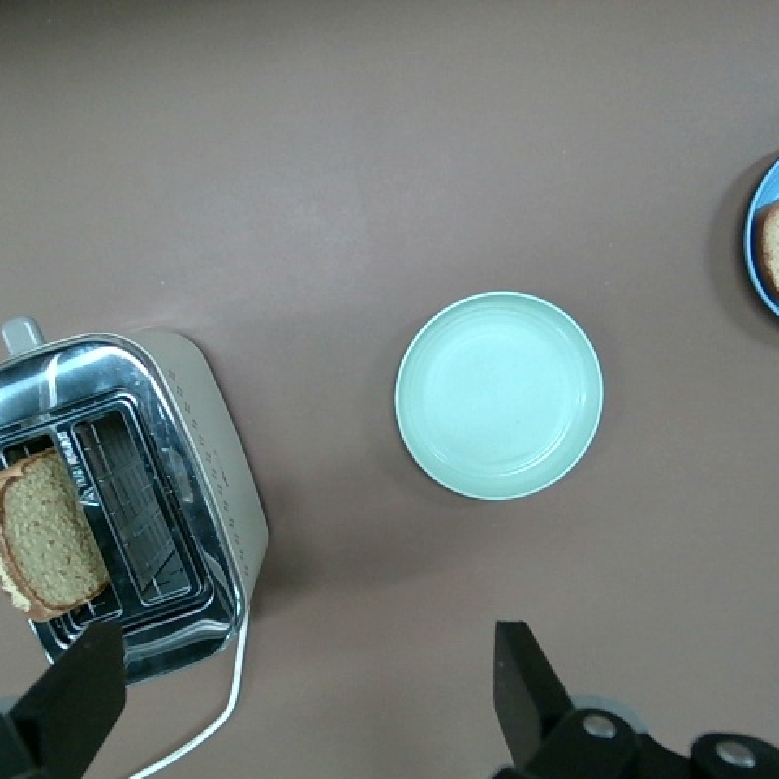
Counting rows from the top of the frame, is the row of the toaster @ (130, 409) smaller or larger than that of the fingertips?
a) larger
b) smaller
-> b
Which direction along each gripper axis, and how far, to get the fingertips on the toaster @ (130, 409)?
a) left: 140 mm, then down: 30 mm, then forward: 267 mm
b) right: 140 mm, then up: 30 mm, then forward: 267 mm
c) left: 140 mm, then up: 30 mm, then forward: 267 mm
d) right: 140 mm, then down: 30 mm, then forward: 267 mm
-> c
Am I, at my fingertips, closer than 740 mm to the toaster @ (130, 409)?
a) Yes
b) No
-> a
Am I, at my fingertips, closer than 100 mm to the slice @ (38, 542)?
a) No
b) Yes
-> a
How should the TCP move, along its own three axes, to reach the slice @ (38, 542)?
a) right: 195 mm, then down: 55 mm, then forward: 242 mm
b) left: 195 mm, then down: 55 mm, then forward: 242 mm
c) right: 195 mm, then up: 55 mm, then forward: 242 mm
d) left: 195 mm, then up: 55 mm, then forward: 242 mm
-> b
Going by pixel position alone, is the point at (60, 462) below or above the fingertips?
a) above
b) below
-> a
